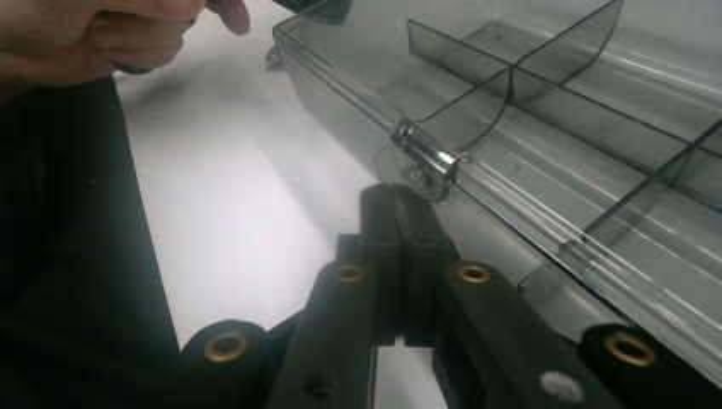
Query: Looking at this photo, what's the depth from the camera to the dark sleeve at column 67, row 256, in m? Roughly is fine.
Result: 0.22 meters.
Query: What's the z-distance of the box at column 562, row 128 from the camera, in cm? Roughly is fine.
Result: 14 centimeters.
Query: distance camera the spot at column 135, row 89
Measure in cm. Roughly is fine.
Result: 25 centimeters.
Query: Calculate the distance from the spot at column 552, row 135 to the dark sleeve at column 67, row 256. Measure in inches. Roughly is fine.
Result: 11 inches.
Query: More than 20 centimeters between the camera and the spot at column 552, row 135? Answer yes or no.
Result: No.
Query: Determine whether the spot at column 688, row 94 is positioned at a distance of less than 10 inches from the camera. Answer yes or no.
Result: Yes.
